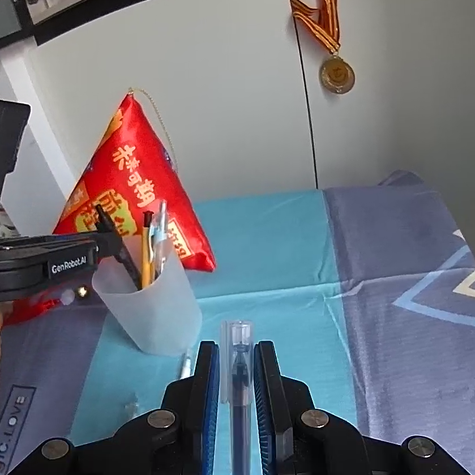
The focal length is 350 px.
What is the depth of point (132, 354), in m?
0.325
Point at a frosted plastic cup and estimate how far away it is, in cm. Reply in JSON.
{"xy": [161, 317], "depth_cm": 27.9}
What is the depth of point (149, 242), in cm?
28.8
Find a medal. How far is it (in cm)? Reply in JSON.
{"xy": [321, 21], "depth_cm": 45.1}
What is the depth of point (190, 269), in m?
0.389
